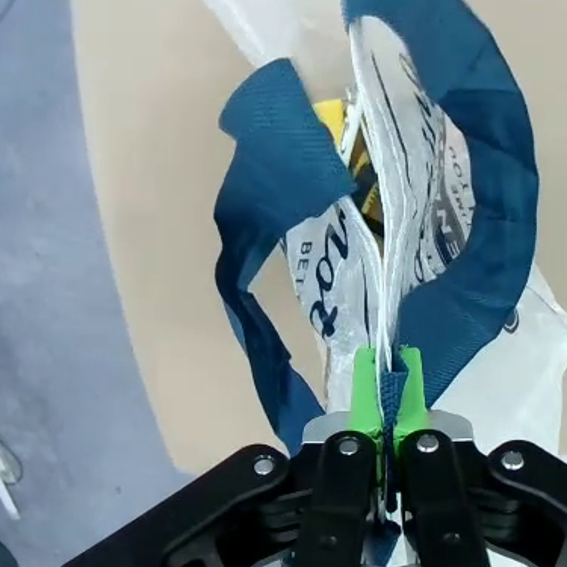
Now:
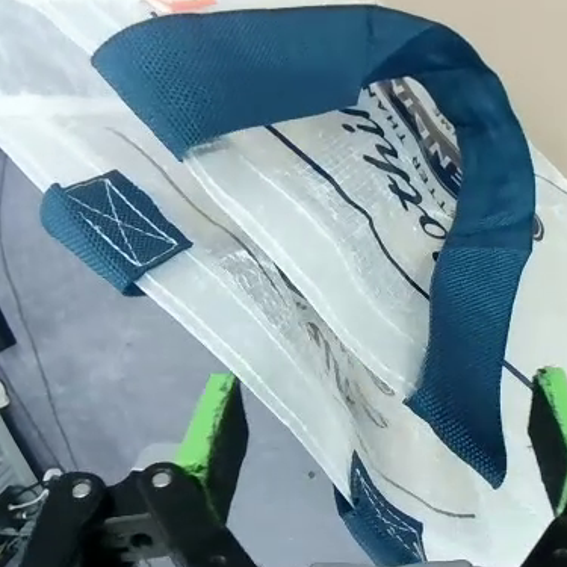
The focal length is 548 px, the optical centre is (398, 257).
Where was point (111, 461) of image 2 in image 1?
[4, 359]
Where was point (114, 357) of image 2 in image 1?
[22, 262]
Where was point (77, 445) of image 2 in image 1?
out of view
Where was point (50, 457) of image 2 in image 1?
out of view
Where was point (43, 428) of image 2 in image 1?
out of view
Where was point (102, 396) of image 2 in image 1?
[5, 296]
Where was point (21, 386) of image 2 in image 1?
out of view
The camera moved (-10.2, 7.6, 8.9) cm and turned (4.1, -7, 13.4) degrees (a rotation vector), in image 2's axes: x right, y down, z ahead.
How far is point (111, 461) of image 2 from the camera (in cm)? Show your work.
In image 1: (4, 359)
Lens distortion: too large to triangulate
Estimated depth ≈ 157.9 cm
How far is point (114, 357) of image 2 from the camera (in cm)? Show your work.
In image 1: (22, 262)
Lens distortion: too large to triangulate
Estimated depth ≈ 145.8 cm
